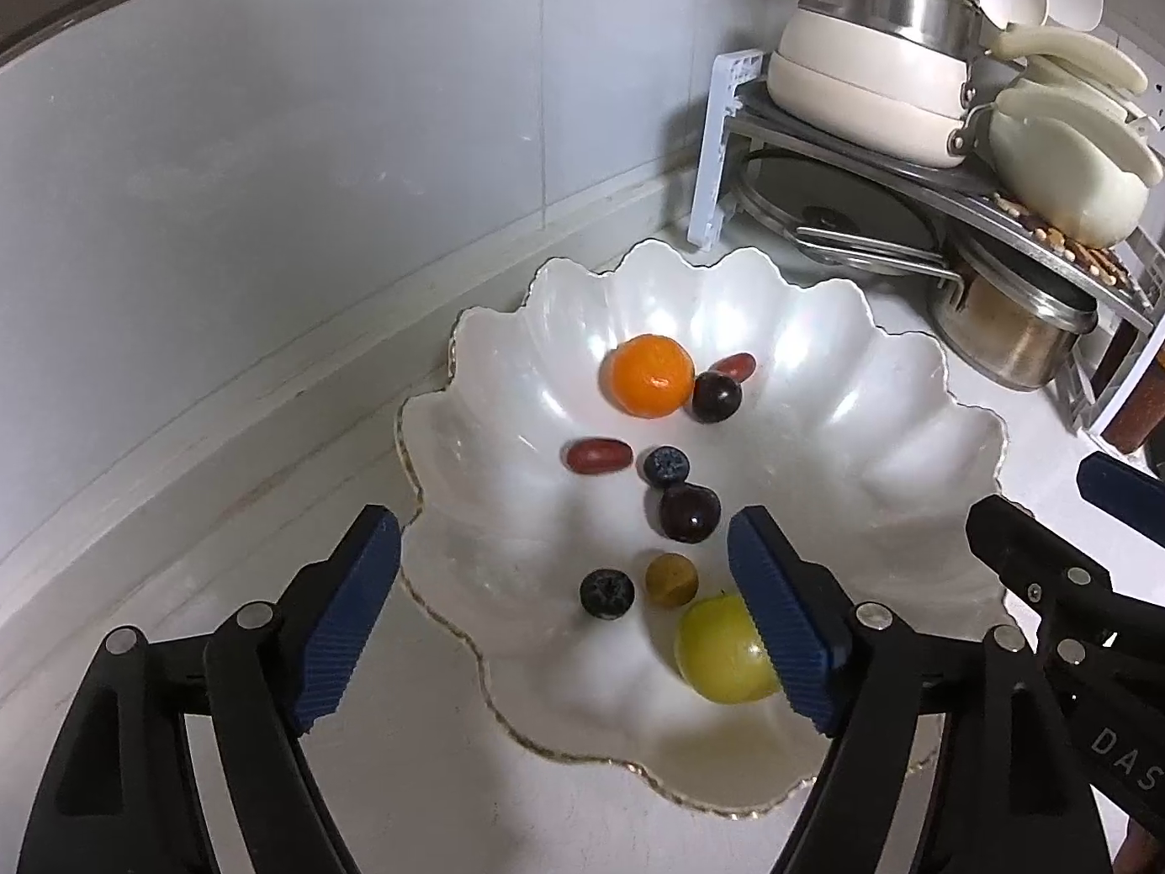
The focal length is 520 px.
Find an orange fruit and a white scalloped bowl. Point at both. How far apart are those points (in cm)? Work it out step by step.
Orange fruit: at (651, 371), depth ≈ 25.7 cm
White scalloped bowl: at (847, 436), depth ≈ 25.9 cm
Offset in the image plane ≈ 12.2 cm
Depth offset = 25.9 - 25.7 = 0.2 cm
Total distance = √(offset in the image plane² + depth offset²) = √(12.2² + 0.2²) = 12.2 cm
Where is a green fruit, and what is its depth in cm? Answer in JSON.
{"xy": [721, 656], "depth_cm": 14.9}
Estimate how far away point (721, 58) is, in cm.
29.5
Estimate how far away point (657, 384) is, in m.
0.258
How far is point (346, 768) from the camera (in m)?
0.149
